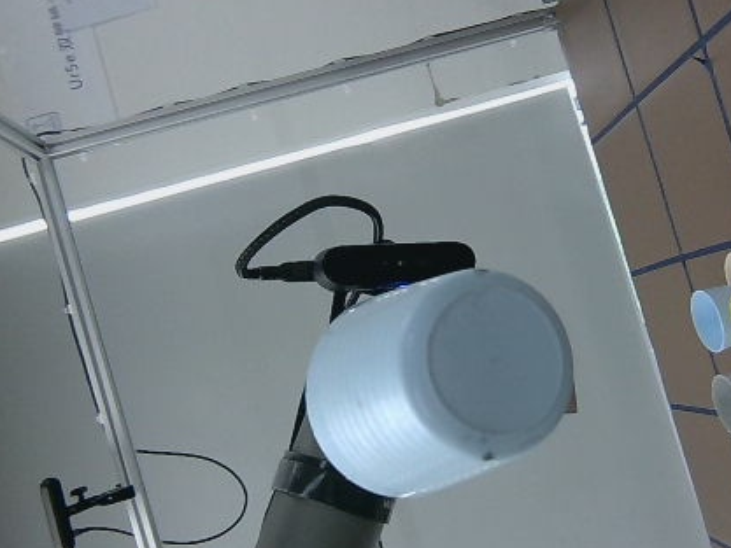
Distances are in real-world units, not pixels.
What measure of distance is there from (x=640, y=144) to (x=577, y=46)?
9.60 inches

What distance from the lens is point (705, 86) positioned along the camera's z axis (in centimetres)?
95.9

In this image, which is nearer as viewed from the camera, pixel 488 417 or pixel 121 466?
pixel 488 417

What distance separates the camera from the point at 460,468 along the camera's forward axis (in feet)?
0.964

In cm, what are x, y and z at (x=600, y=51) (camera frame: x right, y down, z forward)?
(36.2, -34.3, 125.4)

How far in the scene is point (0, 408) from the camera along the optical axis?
2.361 meters

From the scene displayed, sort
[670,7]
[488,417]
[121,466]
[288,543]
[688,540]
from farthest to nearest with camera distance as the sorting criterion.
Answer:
[688,540] → [121,466] → [670,7] → [288,543] → [488,417]

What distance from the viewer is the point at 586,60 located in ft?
4.353

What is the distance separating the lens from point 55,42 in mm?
2503

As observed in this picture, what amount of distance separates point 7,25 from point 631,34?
79.70 inches

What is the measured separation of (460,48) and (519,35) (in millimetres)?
108

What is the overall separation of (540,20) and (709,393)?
691mm

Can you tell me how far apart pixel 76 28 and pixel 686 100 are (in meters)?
2.007

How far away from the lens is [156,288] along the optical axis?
2.319 m

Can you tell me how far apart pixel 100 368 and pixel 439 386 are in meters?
1.158

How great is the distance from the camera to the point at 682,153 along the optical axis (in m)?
1.065

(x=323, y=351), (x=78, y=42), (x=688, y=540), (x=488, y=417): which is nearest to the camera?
(x=488, y=417)

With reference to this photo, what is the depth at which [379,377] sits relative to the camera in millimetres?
304

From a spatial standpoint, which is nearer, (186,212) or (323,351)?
(323,351)

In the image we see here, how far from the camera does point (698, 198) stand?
3.459 ft

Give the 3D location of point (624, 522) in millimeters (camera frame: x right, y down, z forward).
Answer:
(723, 695, 2203)

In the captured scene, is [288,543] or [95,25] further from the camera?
[95,25]

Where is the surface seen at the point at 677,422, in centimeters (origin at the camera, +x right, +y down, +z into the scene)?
(53.5, 25.6, 135.9)
